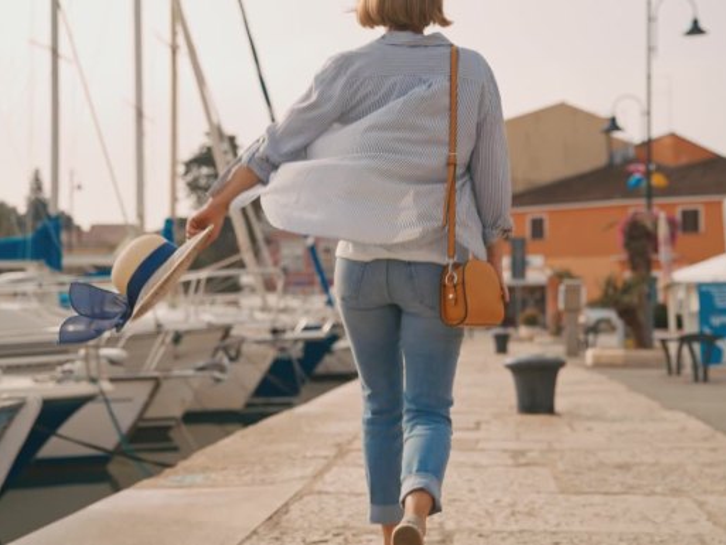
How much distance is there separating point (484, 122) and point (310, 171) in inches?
18.8

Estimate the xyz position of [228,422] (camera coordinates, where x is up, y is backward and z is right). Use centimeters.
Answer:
(-236, -1982, -212)

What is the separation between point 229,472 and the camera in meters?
6.91

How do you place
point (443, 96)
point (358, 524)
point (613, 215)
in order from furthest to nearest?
point (613, 215), point (358, 524), point (443, 96)

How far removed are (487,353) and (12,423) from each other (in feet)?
67.2

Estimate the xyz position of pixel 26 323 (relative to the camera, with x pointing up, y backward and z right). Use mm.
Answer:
(-587, -14547, -3880)

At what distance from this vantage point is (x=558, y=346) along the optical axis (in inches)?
1288

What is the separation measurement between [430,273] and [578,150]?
6337 centimetres

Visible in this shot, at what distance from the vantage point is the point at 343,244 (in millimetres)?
3393

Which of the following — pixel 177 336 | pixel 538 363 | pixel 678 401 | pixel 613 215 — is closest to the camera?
pixel 538 363

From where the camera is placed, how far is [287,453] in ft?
25.4

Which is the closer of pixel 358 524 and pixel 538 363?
pixel 358 524

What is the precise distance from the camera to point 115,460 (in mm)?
14060

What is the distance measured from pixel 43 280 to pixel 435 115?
495 inches

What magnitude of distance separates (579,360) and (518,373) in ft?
44.4

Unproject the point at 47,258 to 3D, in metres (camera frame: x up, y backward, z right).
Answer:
(0.18, -16.03, -4.01)

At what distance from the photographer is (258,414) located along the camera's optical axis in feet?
69.0

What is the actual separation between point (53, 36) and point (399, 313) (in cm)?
1640

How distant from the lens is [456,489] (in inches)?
225

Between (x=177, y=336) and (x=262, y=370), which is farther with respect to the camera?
(x=262, y=370)

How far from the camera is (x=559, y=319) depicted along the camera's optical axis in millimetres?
41921

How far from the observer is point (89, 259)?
1711cm

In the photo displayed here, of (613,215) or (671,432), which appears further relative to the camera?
(613,215)
